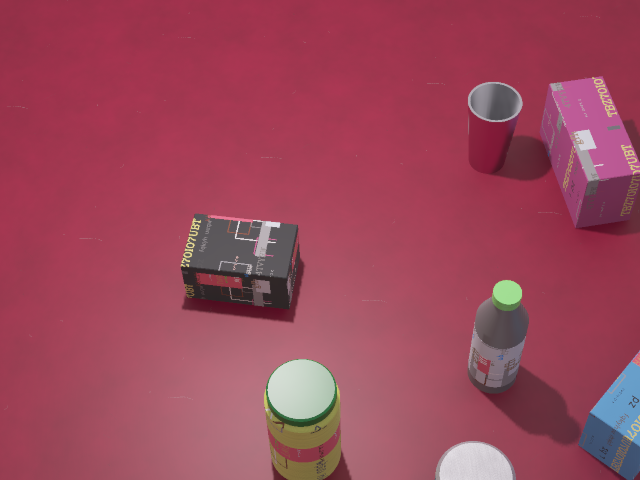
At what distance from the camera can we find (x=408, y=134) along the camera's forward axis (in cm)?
155.6

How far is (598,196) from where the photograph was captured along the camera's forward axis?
1412mm

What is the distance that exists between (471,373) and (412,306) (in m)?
0.120

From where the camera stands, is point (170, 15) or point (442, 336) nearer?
point (442, 336)

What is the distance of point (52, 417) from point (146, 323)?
157mm

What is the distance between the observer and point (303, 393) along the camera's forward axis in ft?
3.822

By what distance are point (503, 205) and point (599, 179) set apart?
143 mm

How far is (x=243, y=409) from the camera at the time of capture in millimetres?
1322

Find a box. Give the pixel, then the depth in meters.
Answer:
(241,261), 1.359 meters

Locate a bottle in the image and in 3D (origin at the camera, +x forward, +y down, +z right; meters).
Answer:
(498, 339), at (1.232, 0.105, 0.189)

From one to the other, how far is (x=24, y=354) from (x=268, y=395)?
1.187 ft

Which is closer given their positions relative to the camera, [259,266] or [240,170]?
[259,266]

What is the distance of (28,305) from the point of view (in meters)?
1.411

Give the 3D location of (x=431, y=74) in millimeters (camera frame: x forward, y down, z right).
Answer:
(1620, -230, 155)

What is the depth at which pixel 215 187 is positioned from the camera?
1.511m

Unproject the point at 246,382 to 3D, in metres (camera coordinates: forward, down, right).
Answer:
(1.342, 0.164, -0.085)

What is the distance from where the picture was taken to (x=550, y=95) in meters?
1.478

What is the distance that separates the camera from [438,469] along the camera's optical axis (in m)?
1.238

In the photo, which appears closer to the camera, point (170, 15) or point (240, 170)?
point (240, 170)
